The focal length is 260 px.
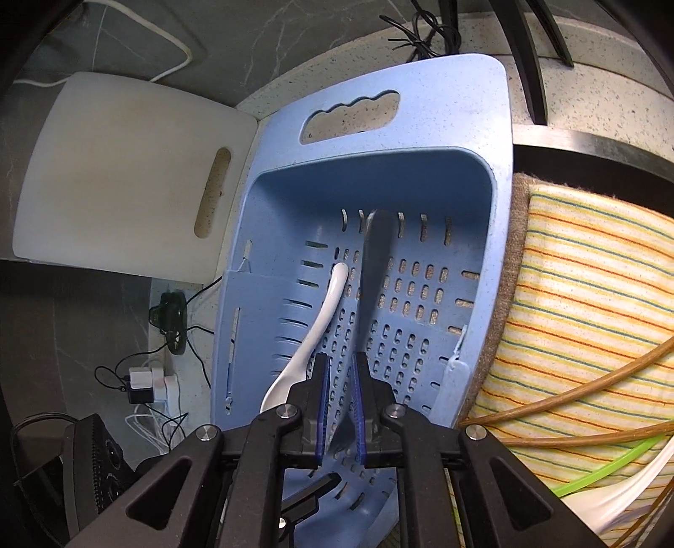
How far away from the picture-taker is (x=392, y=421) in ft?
0.247

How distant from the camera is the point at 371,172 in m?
0.124

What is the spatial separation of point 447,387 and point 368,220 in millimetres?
140

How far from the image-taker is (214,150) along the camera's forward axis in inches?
12.18

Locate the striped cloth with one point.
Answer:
[590,303]

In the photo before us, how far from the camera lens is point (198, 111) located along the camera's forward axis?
0.267m

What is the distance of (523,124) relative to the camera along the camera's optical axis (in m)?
0.125

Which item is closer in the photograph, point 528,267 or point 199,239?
point 528,267

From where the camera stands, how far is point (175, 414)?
463mm

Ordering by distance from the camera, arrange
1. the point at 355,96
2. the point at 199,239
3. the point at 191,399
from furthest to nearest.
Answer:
the point at 191,399 → the point at 199,239 → the point at 355,96

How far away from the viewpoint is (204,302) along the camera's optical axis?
0.380m

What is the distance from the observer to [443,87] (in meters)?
0.083

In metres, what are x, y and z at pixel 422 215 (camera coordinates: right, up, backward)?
(0.054, 0.050, -0.157)

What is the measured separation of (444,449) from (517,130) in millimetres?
200

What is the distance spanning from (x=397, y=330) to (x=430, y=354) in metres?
0.029

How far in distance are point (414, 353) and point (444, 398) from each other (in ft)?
0.273

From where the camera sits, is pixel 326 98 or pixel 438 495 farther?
pixel 326 98

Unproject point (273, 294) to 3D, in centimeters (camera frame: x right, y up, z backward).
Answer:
(-5.6, -0.2, -21.9)
